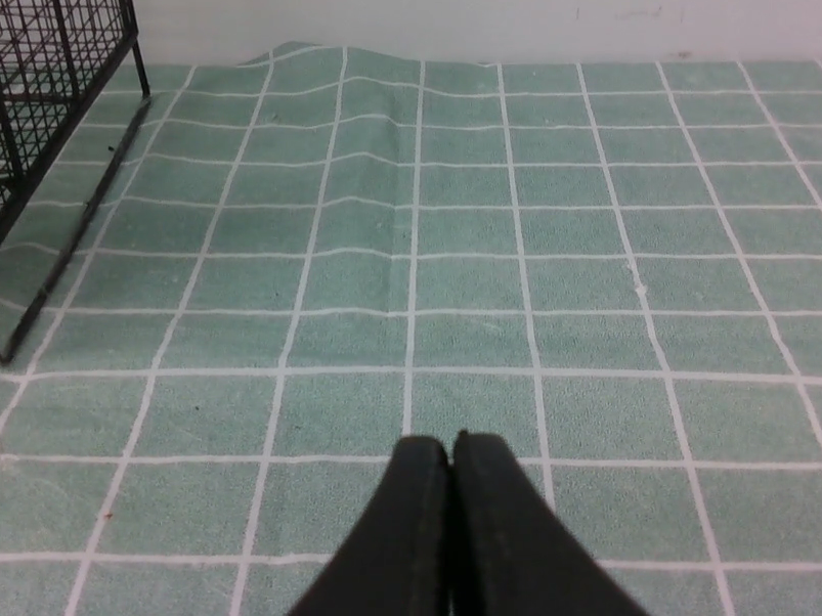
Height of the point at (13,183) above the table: 4.5 centimeters.
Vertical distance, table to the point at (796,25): 2.2 centimeters.
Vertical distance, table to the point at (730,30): 1.9 centimeters.
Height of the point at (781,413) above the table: 0.0 centimeters.
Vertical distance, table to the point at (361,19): 2.5 centimeters.
